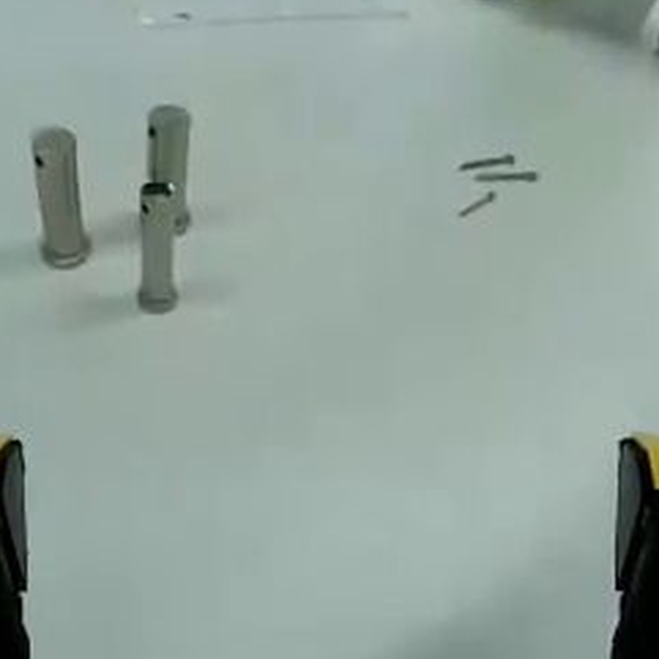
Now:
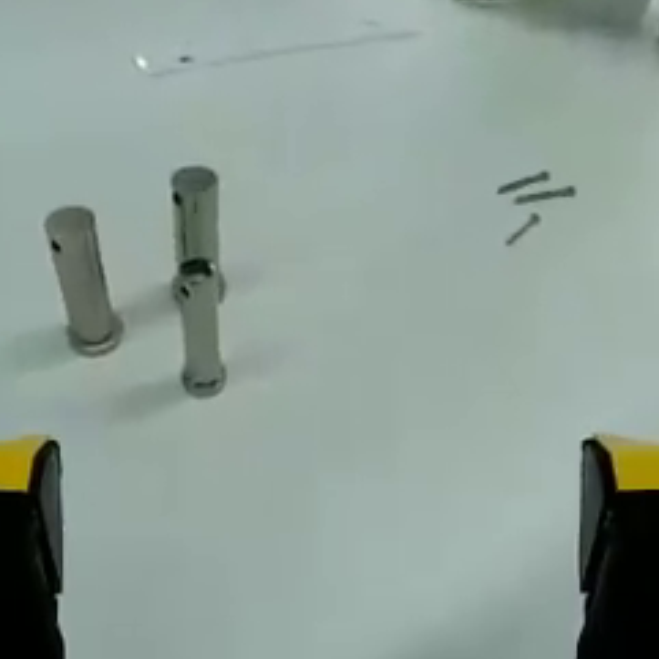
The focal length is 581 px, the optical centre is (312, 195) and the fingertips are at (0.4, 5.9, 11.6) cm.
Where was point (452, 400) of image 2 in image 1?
[387, 347]
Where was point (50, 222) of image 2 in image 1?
[36, 139]
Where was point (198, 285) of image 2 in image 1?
[157, 205]
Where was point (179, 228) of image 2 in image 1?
[151, 160]
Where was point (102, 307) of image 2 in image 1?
[75, 224]
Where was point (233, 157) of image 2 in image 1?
[216, 109]
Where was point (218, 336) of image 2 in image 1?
[173, 258]
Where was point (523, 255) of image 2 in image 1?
[477, 228]
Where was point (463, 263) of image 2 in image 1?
[420, 230]
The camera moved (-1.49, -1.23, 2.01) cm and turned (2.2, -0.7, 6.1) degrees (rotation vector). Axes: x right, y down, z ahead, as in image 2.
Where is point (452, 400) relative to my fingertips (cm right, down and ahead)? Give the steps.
In image 1: (387, 347)
Lens distortion: too large to triangulate
Depth ≈ 23.0 cm
Right of the camera ≈ 5.9 cm
Down from the camera ≈ 8.7 cm
From the fingertips = (right, down, depth) − fingertips = (5.9, 8.7, 23.0) − (0.4, 5.9, 11.6) = (5.5, 2.8, 11.4) cm
Would closing now pinch that exact spot? no
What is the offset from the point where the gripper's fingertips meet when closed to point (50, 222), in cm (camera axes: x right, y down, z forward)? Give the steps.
In image 1: (36, 139)
Lens distortion: too large to triangulate
Depth ≈ 19.9 cm
Right of the camera ≈ -9.7 cm
Down from the camera ≈ 1.0 cm
From the fingertips = (right, down, depth) − fingertips = (-9.7, 1.0, 19.9) − (0.4, 5.9, 11.6) = (-10.1, -4.9, 8.3) cm
Would closing now pinch that exact spot? no
